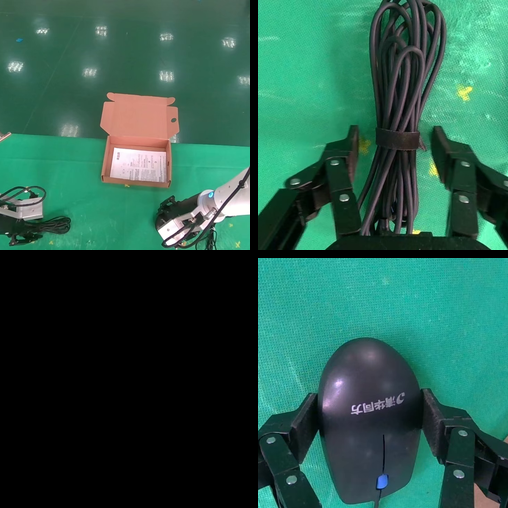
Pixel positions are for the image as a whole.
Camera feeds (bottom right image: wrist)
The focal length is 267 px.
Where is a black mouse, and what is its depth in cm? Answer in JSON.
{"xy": [367, 426], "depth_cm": 13.4}
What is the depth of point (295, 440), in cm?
11.9
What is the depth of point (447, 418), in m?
0.125
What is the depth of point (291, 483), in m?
0.087
